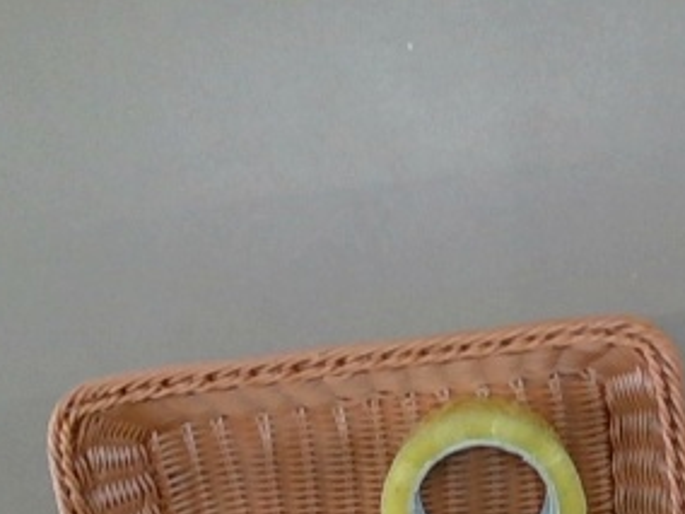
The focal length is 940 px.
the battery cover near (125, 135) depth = No battery cover visible.
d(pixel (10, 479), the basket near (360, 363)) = 10 in.
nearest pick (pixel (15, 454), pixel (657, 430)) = Pixel (657, 430).
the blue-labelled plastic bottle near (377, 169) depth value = No blue-labelled plastic bottle in this image.
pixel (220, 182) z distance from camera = 22 in.
